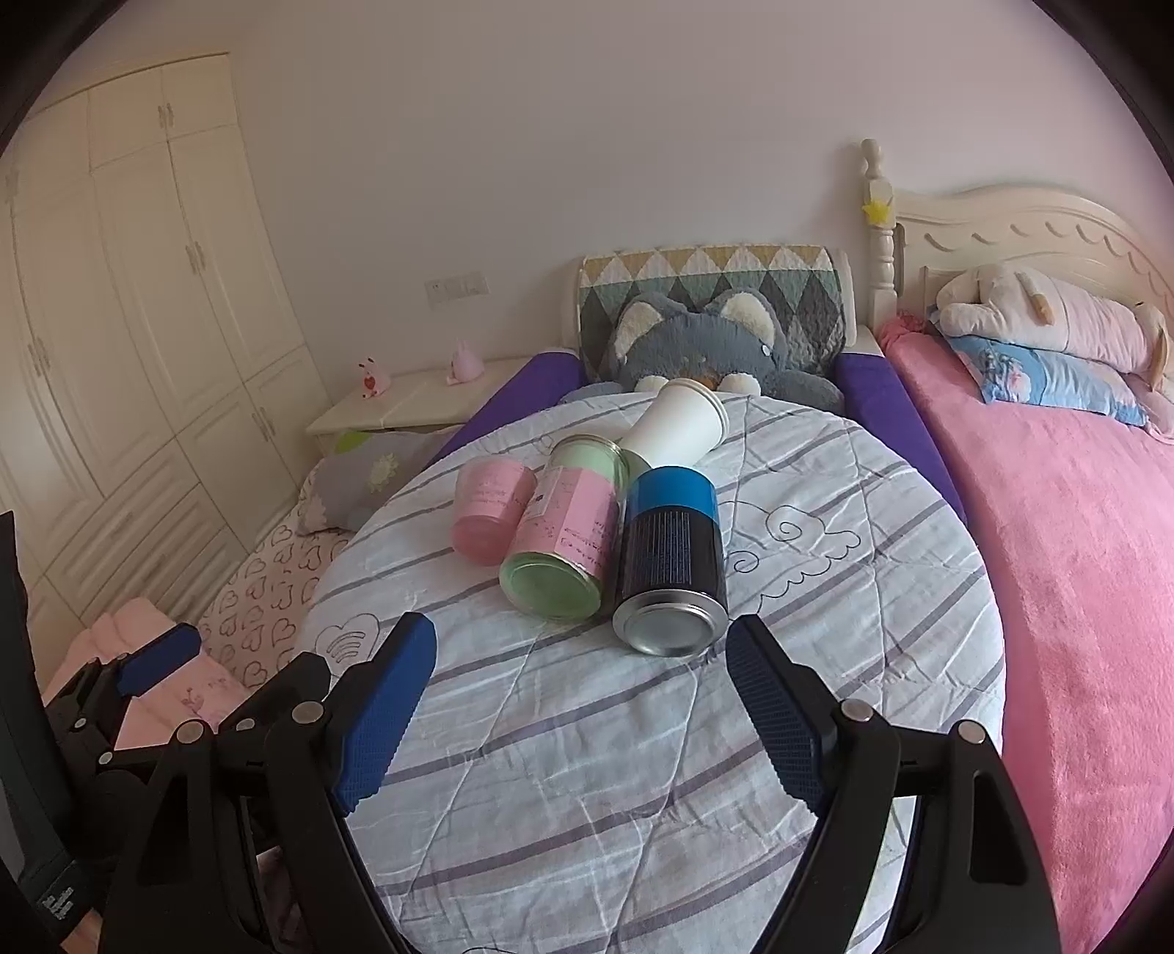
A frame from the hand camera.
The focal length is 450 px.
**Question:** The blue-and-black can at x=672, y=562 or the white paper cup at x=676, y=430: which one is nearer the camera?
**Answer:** blue-and-black can

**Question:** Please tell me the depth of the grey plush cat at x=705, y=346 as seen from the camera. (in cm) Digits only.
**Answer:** 89.6

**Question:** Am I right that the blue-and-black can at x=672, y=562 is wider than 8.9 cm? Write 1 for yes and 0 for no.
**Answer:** 0

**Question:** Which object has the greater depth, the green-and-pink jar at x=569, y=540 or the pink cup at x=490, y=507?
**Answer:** pink cup

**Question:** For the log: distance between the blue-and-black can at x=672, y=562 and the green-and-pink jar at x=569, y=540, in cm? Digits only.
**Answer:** 6.6

